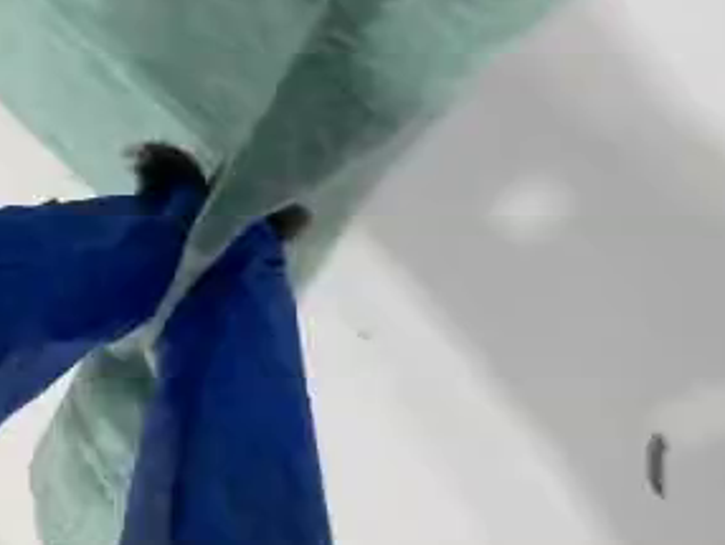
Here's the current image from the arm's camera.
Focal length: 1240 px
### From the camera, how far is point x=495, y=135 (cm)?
Estimated at 17.3 cm.

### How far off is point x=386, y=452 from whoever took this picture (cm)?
It's about 20.8 cm away.

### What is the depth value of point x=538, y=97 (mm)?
I'd estimate 168 mm.

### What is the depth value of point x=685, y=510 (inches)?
It's roughly 7.7 in from the lens.

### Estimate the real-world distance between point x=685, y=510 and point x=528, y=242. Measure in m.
About 0.049 m.

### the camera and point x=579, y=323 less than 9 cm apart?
no

